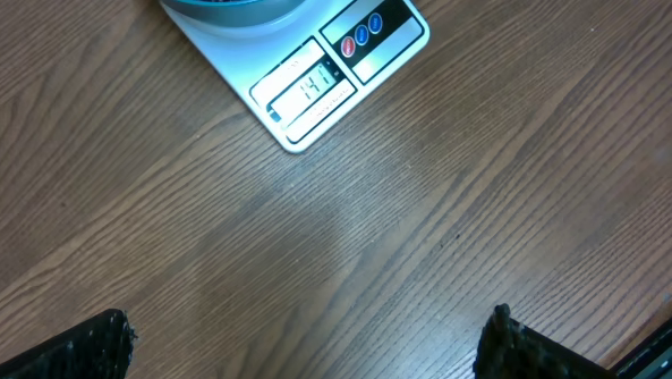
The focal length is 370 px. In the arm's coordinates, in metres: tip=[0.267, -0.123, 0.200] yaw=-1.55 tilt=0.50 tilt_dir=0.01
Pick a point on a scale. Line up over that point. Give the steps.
Scale: at (321, 75)
Spot straight below the gripper: (308, 254)
Offset right in the picture ~ 0.009 m
Offset up in the picture ~ 0.142 m
Picture right, in the arm's axes = (cos(yaw), sin(yaw)) = (cos(-1.55), sin(-1.55)) = (0.021, -1.000)
Picture up, in the arm's axes = (-sin(yaw), cos(yaw)) = (1.000, 0.021)
Move = offset right * picture right + offset up * picture up = 0.009 * (0.021, -1.000) + 0.142 * (1.000, 0.021) = (0.142, -0.006) m
Target = tip + move = (0.267, -0.123) + (0.142, -0.006) = (0.409, -0.129) m
Length of the move = sqrt(0.142**2 + (-0.006)**2) = 0.142 m
Lined up before the move (within 0.02 m)? 0.142 >= 0.02, so no
